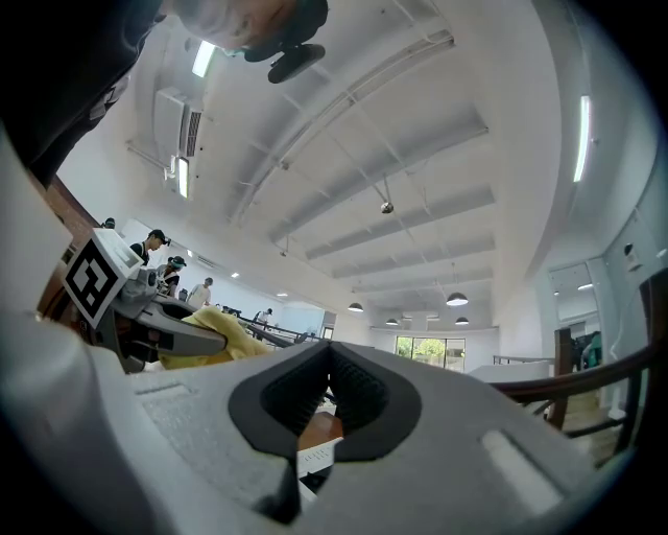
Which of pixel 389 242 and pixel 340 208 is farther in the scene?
pixel 389 242

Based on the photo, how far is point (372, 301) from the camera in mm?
6268

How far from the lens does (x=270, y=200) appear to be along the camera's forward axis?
11.143 feet

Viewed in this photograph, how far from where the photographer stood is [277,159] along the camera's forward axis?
7.512 feet

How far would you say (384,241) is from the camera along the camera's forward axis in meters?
4.033

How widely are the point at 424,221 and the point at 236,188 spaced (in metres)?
4.186

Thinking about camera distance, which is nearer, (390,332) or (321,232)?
(321,232)

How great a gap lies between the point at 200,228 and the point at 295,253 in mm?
3142

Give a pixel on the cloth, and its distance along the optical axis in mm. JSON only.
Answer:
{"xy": [239, 341], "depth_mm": 161}

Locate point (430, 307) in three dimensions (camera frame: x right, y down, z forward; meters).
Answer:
(3.785, 1.683, 5.323)

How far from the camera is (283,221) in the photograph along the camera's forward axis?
13.233ft

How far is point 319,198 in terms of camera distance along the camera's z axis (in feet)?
10.400

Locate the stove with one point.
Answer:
(312,458)

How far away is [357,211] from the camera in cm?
336.7

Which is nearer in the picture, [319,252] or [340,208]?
[340,208]

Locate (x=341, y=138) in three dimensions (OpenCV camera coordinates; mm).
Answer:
(159, -1884, 2006)

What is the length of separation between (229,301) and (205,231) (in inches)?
98.62

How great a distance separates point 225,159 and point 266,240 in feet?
9.304

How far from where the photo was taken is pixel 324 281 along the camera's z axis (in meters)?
5.757
